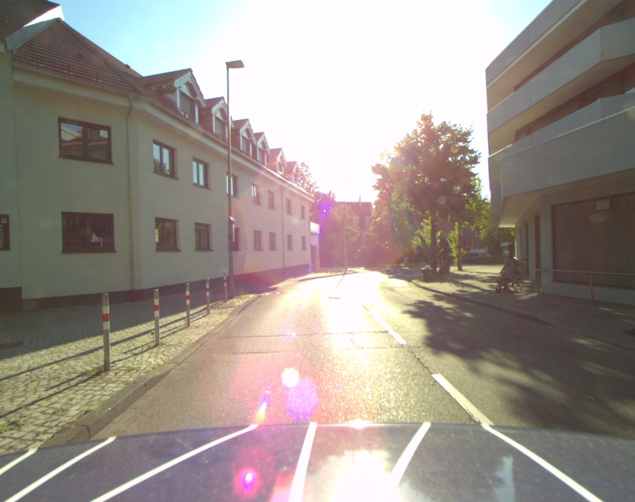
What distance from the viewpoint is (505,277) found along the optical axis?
1234 centimetres

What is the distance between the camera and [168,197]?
1277cm

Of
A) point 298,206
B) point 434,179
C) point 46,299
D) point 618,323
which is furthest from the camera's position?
point 298,206

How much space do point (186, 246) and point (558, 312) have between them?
12895 mm

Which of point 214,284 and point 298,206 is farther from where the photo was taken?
point 298,206

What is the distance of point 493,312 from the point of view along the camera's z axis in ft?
30.6

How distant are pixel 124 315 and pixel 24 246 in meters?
3.42

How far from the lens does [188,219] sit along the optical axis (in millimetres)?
13901

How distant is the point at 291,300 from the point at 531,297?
8475mm

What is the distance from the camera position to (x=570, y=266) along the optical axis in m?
10.7

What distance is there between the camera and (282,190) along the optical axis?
25.4 meters

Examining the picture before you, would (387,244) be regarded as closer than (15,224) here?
No

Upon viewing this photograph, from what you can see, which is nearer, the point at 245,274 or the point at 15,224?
the point at 15,224

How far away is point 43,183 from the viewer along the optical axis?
965 cm

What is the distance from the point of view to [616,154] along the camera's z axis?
7690 millimetres

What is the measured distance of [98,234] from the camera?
1434 cm

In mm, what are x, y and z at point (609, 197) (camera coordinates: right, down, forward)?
(7932, -1451, 9245)

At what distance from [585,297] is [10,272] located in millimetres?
16438

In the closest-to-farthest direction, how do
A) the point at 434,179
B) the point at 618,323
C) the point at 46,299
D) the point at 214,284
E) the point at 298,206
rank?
the point at 618,323, the point at 46,299, the point at 214,284, the point at 434,179, the point at 298,206

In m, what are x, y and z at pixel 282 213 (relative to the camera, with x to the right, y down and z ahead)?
(-2.65, -2.82, 25.28)

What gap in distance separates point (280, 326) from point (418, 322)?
336 centimetres

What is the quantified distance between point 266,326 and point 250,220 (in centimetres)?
1277

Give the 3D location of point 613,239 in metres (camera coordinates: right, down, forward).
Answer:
(8.06, -0.31, 9.25)
